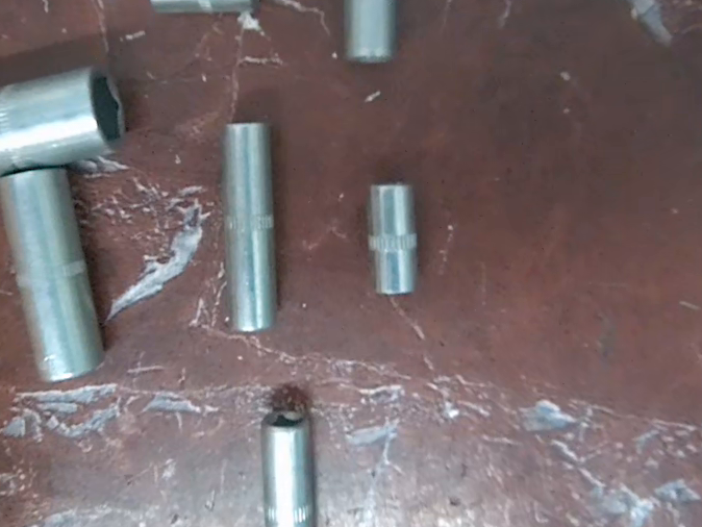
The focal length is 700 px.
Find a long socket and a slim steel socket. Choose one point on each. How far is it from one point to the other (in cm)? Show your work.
Long socket: pixel (250, 171), depth ≈ 16.6 cm
Slim steel socket: pixel (42, 231), depth ≈ 17.1 cm
Offset across the image ≈ 5.3 cm
Depth offset = 17.1 − 16.6 = 0.5 cm
Total distance = √(offset across the image² + depth offset²) = √(5.3² + 0.5²) = 5.3 cm
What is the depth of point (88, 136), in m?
0.163
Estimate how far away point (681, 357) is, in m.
0.163
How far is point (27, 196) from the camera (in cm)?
17.0
